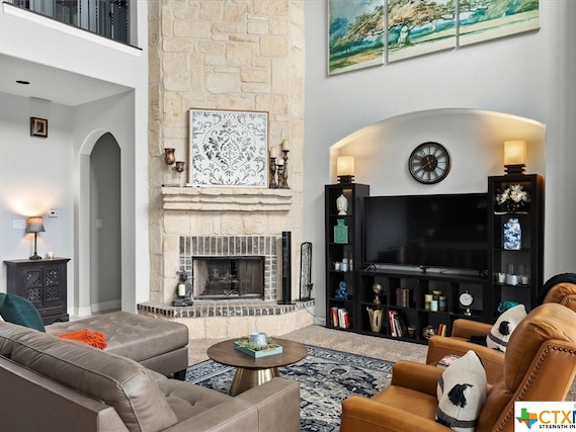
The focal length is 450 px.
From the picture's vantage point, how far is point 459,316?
4.53 metres

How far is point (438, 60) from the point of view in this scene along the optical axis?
468cm

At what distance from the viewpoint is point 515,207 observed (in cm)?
423

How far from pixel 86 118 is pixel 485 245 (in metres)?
5.16

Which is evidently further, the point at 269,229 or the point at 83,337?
the point at 269,229

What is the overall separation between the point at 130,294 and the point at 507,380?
180 inches

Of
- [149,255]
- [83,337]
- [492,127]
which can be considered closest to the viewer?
[83,337]

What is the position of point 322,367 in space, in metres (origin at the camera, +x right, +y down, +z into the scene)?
(0.30, 1.33, 3.90)

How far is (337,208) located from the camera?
5312mm

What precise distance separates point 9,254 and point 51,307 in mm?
823

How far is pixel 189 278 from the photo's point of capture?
5.28 metres

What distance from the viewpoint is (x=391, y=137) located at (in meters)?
5.16

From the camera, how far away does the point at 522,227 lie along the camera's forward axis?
4.33 metres

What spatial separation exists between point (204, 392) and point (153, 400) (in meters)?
0.71

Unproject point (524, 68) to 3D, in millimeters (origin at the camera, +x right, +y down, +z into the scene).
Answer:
(2210, -1380, 4195)

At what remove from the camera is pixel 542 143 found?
4285 millimetres

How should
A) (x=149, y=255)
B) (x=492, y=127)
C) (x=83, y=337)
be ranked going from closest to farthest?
(x=83, y=337) < (x=492, y=127) < (x=149, y=255)

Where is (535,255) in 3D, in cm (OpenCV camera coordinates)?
(222, 36, 405)

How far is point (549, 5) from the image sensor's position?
4.06m

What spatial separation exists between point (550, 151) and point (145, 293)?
4.54 meters

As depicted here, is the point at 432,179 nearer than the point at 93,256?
Yes

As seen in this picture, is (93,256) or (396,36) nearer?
(396,36)

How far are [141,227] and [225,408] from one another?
3.91 m
